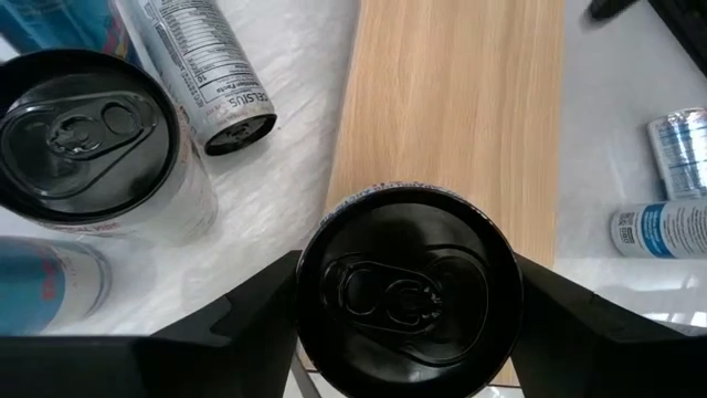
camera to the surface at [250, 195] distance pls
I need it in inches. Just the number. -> 10.5
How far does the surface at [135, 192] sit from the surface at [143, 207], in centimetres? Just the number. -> 0.5
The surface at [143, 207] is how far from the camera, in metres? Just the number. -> 0.110
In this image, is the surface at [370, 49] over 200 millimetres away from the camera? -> yep
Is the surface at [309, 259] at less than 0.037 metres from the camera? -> nope
